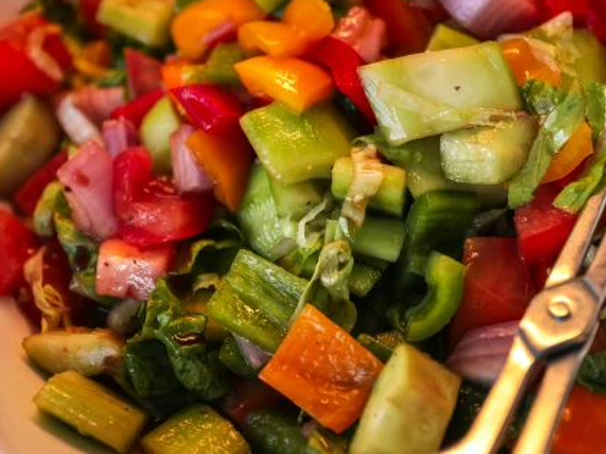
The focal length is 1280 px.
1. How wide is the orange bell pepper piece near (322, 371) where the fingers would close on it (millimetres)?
22 millimetres
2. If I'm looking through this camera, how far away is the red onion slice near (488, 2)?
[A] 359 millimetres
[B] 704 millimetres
[A]
